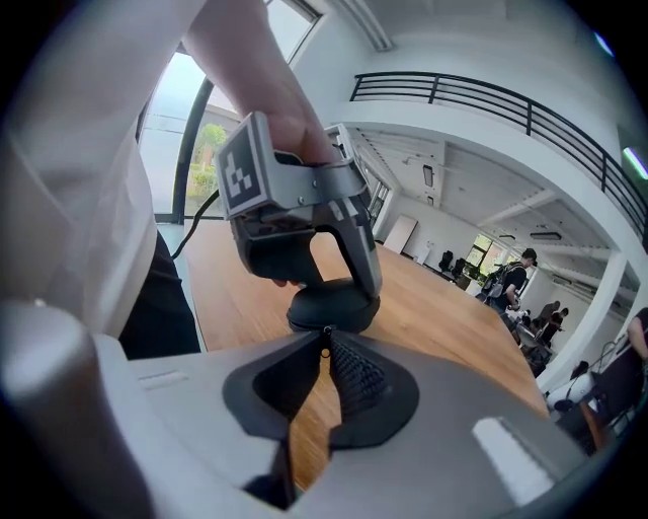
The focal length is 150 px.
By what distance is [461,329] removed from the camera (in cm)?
28.6

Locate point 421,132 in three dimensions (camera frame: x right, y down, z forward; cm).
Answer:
(130.7, -170.3, 154.2)

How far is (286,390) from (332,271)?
310 millimetres

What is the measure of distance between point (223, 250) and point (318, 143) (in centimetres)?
32.4

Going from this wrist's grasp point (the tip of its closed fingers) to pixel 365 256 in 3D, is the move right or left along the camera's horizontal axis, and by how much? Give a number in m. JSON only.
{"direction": "right", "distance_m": 0.044}

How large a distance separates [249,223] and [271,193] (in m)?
0.056

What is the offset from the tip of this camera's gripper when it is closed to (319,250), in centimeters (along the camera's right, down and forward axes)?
(-1.3, -7.2, 36.4)

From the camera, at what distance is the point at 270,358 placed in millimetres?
64

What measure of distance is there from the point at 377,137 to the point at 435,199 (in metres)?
2.566

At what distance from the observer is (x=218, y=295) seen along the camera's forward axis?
0.660 feet

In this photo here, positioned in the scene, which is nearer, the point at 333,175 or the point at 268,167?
the point at 268,167

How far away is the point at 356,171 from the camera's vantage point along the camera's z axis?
0.127 m

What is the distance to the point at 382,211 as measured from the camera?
486.9 cm

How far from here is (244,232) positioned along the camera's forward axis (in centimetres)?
12.7

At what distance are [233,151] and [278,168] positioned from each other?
37 millimetres

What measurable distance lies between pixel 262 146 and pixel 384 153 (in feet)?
12.633

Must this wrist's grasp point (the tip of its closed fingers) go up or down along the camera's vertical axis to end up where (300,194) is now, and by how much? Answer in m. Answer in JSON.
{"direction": "up", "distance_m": 0.094}

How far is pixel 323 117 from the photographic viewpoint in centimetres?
215.6

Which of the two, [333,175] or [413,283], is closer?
[333,175]

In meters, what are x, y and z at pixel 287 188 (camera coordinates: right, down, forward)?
(-0.023, -0.042, 0.086)

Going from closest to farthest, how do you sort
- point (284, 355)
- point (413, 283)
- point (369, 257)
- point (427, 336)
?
point (284, 355)
point (369, 257)
point (427, 336)
point (413, 283)

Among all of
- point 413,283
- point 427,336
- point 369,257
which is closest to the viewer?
point 369,257

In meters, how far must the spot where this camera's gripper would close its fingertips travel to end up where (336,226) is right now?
0.092

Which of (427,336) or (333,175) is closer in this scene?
(333,175)

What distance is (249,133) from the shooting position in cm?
7.0

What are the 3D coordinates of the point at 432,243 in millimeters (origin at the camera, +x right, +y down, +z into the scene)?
(3528, -438, 4456)

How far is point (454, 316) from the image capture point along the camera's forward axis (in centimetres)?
33.8
